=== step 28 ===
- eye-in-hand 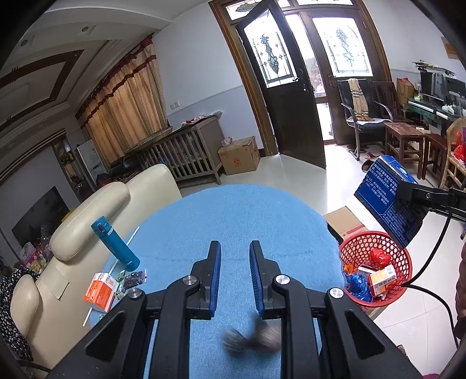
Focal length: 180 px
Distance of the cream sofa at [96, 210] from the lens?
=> 24.0 inches
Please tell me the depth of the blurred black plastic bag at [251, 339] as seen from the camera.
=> 10.4 inches
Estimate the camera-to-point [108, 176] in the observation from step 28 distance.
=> 134.8 inches
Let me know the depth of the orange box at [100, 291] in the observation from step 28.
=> 14.8 inches
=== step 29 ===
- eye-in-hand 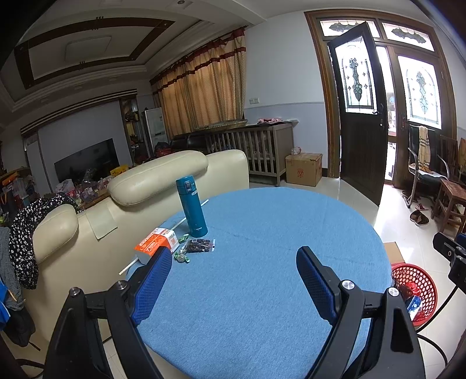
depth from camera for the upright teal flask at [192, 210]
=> 21.9 inches
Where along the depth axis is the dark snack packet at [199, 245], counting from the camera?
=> 22.0 inches
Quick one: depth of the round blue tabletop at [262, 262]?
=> 18.8 inches
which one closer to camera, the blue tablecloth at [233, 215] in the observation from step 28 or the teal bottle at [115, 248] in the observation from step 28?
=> The teal bottle
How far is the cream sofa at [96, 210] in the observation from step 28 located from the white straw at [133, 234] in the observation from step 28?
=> 8.8 inches
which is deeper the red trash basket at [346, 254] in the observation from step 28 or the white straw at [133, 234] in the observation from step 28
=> The white straw
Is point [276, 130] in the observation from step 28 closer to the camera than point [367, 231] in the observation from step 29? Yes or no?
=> No
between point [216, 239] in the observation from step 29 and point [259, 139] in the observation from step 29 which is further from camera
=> Point [259, 139] in the observation from step 29
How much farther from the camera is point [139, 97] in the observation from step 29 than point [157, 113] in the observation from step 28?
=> 41.8 inches
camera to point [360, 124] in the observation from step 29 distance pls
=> 63.6 inches
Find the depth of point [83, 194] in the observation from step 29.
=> 74.6 inches
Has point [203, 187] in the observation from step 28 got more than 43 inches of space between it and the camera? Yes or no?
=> Yes
